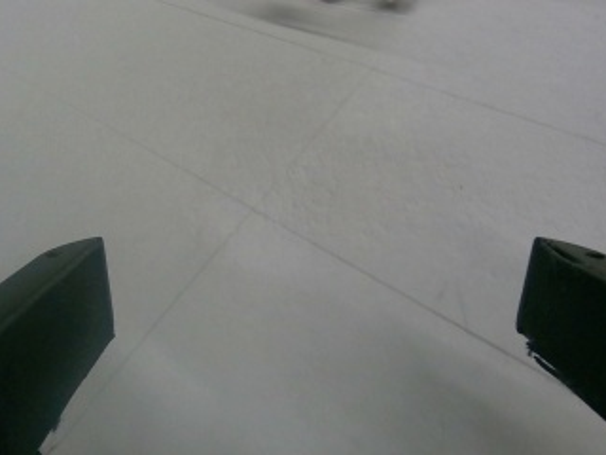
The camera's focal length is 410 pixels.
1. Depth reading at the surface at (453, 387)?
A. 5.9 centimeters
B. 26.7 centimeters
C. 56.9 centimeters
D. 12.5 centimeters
D
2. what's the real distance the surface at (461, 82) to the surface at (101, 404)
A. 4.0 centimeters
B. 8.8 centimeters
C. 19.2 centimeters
C
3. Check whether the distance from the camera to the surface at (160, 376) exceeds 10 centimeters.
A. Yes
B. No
A
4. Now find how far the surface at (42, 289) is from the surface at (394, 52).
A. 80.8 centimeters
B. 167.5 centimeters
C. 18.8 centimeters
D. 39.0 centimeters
C
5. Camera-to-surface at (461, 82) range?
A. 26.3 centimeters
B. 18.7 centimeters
B
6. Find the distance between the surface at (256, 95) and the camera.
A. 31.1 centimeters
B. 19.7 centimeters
B
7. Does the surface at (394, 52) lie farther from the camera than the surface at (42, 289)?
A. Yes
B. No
A
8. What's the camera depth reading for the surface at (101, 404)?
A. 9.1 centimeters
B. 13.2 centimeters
B
